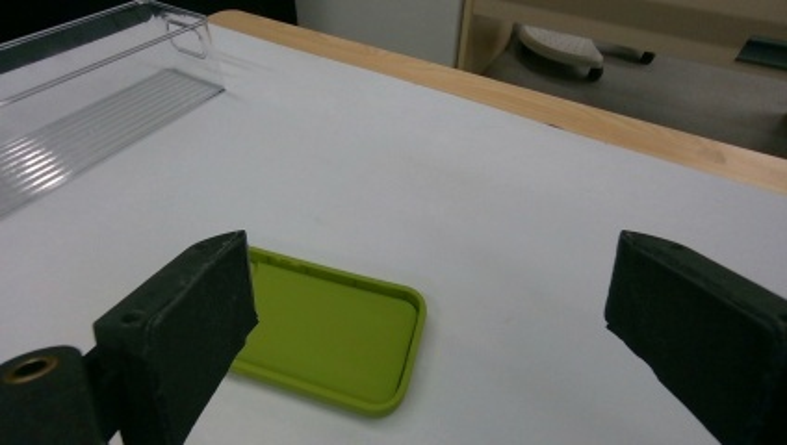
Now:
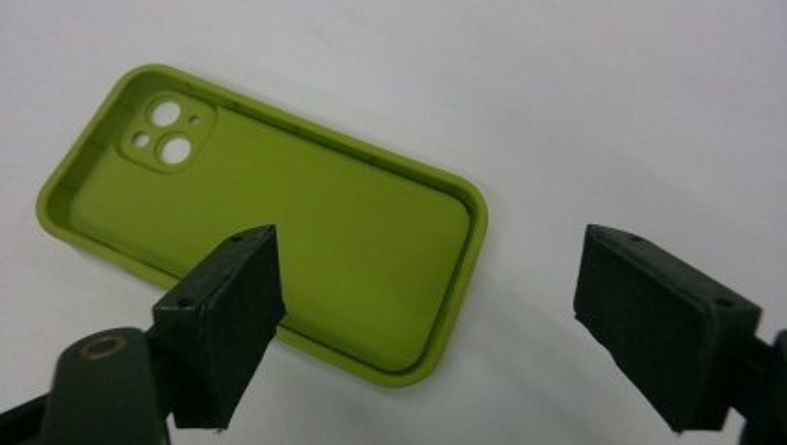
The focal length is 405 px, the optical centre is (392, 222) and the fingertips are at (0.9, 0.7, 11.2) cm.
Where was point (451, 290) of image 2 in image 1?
[407, 352]
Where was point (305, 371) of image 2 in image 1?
[305, 414]
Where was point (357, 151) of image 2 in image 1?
[345, 278]
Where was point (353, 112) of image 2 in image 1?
[342, 258]
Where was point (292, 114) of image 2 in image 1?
[305, 260]
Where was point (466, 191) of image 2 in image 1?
[412, 294]
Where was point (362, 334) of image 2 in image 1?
[346, 383]
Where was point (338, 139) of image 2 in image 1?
[334, 272]
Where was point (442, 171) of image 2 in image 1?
[396, 284]
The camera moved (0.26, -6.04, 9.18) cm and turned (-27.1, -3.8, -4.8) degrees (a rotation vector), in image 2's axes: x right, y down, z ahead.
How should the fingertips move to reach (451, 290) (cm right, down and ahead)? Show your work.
Same point in image 1: (407, 352)
Lens distortion: small
Corrected for the turn = (407, 352) rotated by (27.1, 3.8, 4.8) degrees = (431, 158)
Shift in y = 158 − 290 = -132 px
Pixels from centre = 158 − 222 = -64 px
Depth = (focal length × move down − pixels from centre × move ahead) ÷ shift = (405 × (-6.04) − (-64) × 9.18) ÷ (-132) = (-2446.2 − (-587.52)) ÷ (-132) = -1858.68 ÷ (-132) = 14.1 cm
Right of the camera = (x − centre x) × depth ÷ focal length = (451 − 392) × 14.1 ÷ 405 = 2.1 cm
Down from the camera = (y − centre y) × depth ÷ focal length = (290 − 222) × 14.1 ÷ 405 = 2.4 cm
Offset = (right, down, depth) − fingertips = (2.1, 2.4, 14.1) − (0.9, 0.7, 11.2) = (1.2, 1.7, 2.9) cm
Is that point where the fingertips would close? no
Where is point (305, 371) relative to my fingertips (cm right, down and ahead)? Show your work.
Same point in image 1: (305, 414)
Lens distortion: small
Corrected for the turn = (305, 414) rotated by (27.1, 3.8, 4.8) degrees = (333, 203)
Shift in y = 203 − 371 = -168 px
Pixels from centre = 203 − 222 = -19 px
Depth = (focal length × move down − pixels from centre × move ahead) ÷ shift = (405 × (-6.04) − (-19) × 9.18) ÷ (-168) = (-2446.2 − (-174.42)) ÷ (-168) = -2271.78 ÷ (-168) = 13.5 cm
Right of the camera = (x − centre x) × depth ÷ focal length = (305 − 392) × 13.5 ÷ 405 = -2.9 cm
Down from the camera = (y − centre y) × depth ÷ focal length = (371 − 222) × 13.5 ÷ 405 = 5.0 cm
Offset = (right, down, depth) − fingertips = (-2.9, 5.0, 13.5) − (0.9, 0.7, 11.2) = (-3.8, 4.3, 2.3) cm
Is that point where the fingertips would close? no
